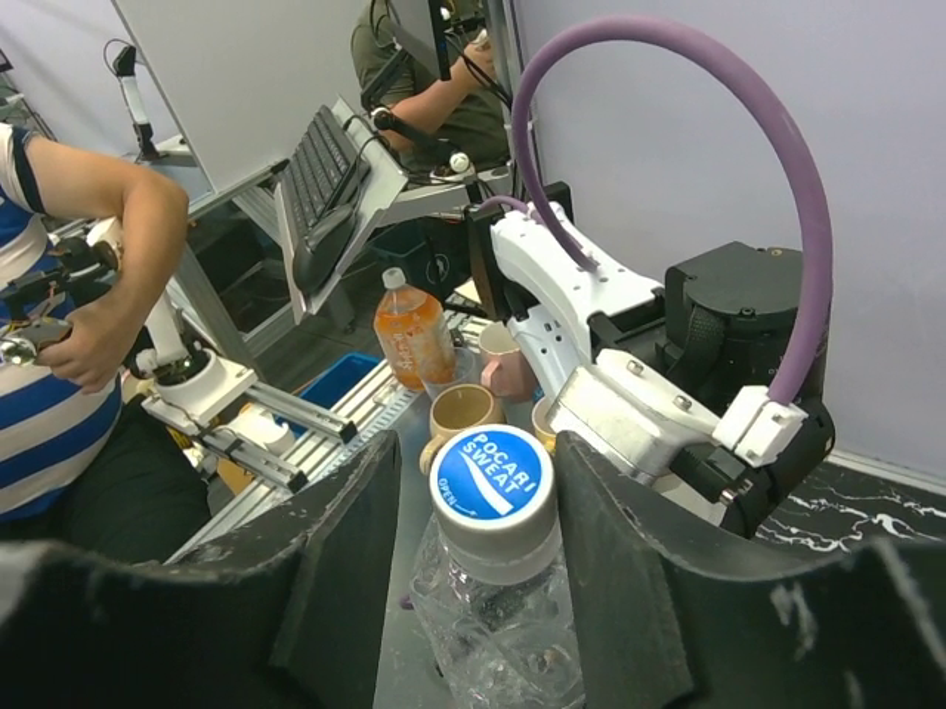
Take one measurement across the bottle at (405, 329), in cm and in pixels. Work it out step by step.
True span ≈ 10.3 cm
Edges: (378, 339), (442, 316)
Span in the image = √((442 − 378)² + (339 − 316)²) = 68 px
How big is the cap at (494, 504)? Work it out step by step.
True span ≈ 3.7 cm
Edges: (486, 426), (503, 583)
Span in the image = √((503 − 486)² + (583 − 426)²) = 158 px
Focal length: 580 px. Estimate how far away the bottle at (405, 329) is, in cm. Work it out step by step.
Depth = focal length × true span / span in the image = 580 × 10.3 / 68 = 87.9 cm
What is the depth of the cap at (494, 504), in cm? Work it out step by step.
Depth = focal length × true span / span in the image = 580 × 3.7 / 158 = 13.6 cm
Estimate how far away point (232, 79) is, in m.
2.018
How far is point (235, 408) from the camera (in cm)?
100.3
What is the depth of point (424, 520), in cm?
73.7
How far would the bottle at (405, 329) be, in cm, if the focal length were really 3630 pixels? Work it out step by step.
Depth = focal length × true span / span in the image = 3630 × 10.3 / 68 = 549.8 cm
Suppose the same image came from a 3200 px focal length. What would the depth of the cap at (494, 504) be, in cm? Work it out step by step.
Depth = focal length × true span / span in the image = 3200 × 3.7 / 158 = 74.9 cm
